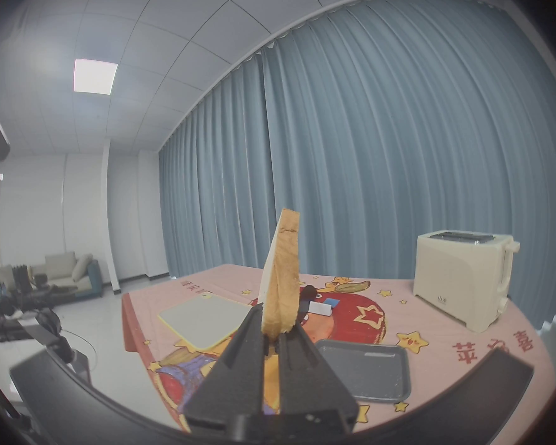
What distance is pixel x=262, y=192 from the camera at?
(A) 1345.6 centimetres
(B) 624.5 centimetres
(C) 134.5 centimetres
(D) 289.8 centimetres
C
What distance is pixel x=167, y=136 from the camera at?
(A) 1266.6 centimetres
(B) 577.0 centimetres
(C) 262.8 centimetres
C
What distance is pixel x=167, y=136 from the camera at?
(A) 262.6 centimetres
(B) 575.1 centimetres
A
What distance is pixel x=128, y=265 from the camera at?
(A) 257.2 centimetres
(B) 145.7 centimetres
A
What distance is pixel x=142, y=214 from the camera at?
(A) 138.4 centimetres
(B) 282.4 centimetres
B
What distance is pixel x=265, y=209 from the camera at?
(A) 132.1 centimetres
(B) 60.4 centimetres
A
